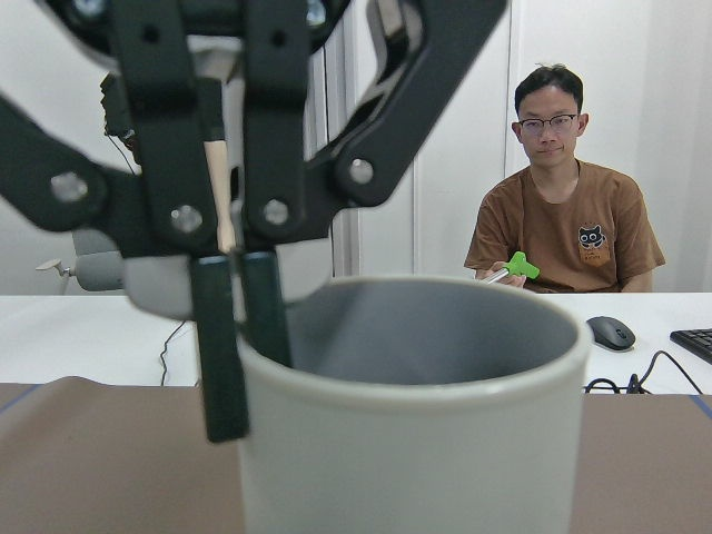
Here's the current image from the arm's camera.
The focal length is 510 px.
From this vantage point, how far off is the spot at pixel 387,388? It's roughly 90 millimetres from the lens.
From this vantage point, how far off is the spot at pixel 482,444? It's roughly 92 millimetres from the lens.
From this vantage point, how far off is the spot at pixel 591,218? It's roughly 1462 millimetres from the lens.
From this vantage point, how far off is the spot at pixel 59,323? It's roughly 1193 millimetres from the lens.
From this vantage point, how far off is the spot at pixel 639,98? It's roughly 2303 millimetres from the lens.
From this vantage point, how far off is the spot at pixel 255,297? It's roughly 112 millimetres from the lens.
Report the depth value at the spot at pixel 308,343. The depth is 162 millimetres.
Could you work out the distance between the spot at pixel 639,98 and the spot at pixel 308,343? ~2612 millimetres
